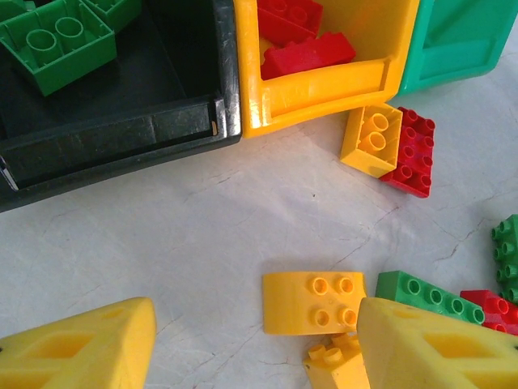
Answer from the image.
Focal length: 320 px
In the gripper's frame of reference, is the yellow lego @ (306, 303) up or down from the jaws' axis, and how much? Down: 5.0 cm
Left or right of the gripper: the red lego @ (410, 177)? Right
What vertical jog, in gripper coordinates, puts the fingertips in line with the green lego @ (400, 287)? Down: 5.8 cm
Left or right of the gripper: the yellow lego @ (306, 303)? Right
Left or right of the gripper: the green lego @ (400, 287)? Right
